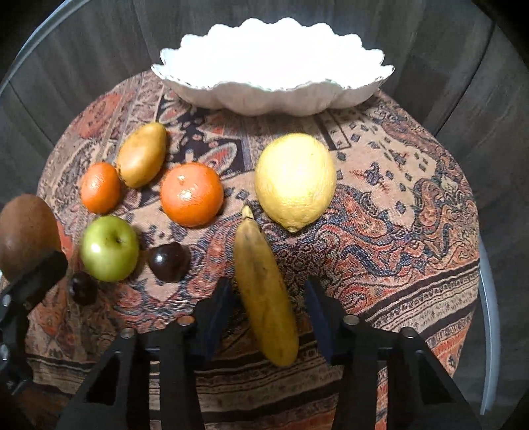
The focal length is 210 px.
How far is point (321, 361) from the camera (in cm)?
10.9
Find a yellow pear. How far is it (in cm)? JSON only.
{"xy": [142, 154], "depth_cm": 14.0}
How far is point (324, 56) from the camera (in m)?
0.222
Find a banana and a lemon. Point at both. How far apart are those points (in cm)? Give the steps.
Banana: pixel (264, 291), depth: about 10.3 cm
Lemon: pixel (296, 180), depth: about 10.9 cm
Gap in the image plane: about 6.1 cm
Depth gap = 10.9 - 10.3 = 0.6 cm
Straight-line distance = sqrt(gap in the image plane^2 + depth gap^2) = sqrt(6.1^2 + 0.6^2) = 6.1 cm
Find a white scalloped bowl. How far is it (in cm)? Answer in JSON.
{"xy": [274, 96], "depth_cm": 13.0}
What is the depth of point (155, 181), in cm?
16.5
